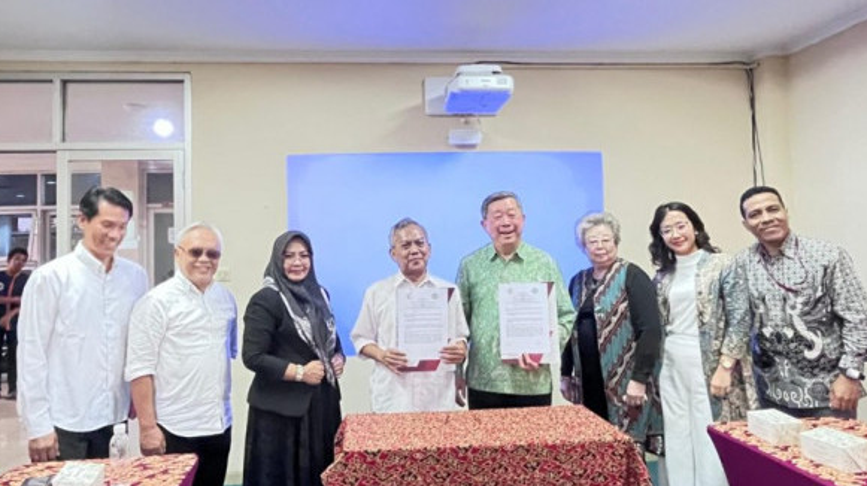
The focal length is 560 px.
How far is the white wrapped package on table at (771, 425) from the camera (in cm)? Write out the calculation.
Endpoints: (746, 415), (799, 437)
Actual size: about 18.6 cm
Size in the image = sqrt((799 - 746)^2 + (437 - 415)^2) = 57 px
Distance = focal length * actual size / size in the image = 560 * 18.6 / 57 = 182.7 cm
